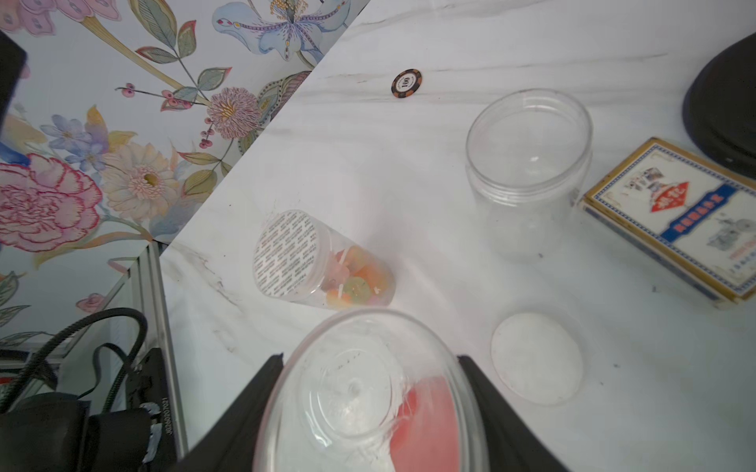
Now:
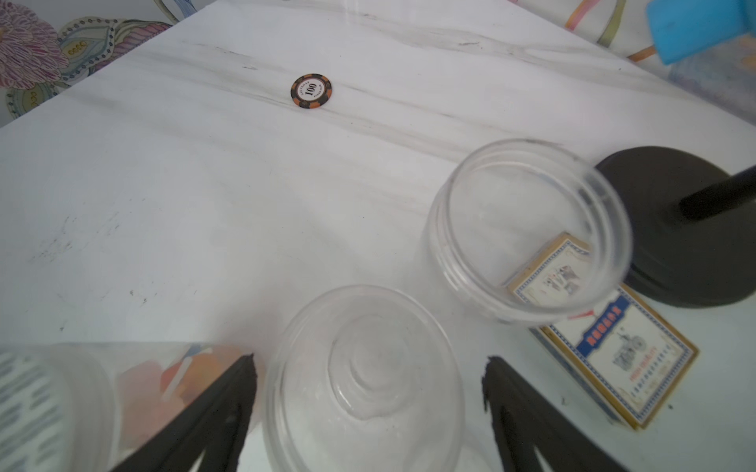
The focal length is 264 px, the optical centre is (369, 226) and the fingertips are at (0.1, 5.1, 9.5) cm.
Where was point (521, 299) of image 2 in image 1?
[599, 201]
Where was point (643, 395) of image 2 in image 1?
[747, 271]
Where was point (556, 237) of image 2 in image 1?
[642, 144]
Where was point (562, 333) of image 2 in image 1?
[645, 225]
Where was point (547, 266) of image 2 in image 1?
[630, 171]
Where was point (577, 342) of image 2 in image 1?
[662, 230]
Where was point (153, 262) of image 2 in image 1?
[321, 217]
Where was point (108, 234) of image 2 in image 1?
[295, 205]
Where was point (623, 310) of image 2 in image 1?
[726, 197]
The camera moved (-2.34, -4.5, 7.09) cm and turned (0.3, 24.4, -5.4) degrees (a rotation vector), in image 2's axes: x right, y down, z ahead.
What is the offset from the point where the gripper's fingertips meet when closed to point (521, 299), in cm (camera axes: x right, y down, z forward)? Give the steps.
In image 1: (599, 201)
Lens distortion: small, but non-square pixels can throw off triangulation
Estimated depth ≈ 16.2 cm
Right of the camera ≈ 9.4 cm
Down from the camera ≈ 4.2 cm
Offset = (right, down, depth) - fingertips = (9.4, 4.2, 16.2) - (0.1, 5.1, 9.5) = (9.3, -0.9, 6.7) cm
Between the fingers? no
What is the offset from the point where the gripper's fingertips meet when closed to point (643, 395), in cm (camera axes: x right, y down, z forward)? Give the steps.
In image 1: (747, 271)
Lens distortion: small
With the camera's turn undone = (747, 271) rotated by (-0.3, -24.4, 5.4) degrees = (522, 277)
Shift in x = 522 - 643 = -121 px
Pixels from centre = 522 - 369 = 153 px
Depth = (focal length * move right - pixels from centre * move ahead) / shift = (264 * (-2.34) - 153 * 7.09) / (-121) = (-617.76 - 1084.77) / (-121) = -1702.53 / (-121) = 14.1 cm
Right of the camera ≈ 14.7 cm
Down from the camera ≈ 8.5 cm
Offset = (right, down, depth) - fingertips = (14.7, 8.5, 14.1) - (0.1, 5.1, 9.5) = (14.6, 3.4, 4.6) cm
Between the fingers? no
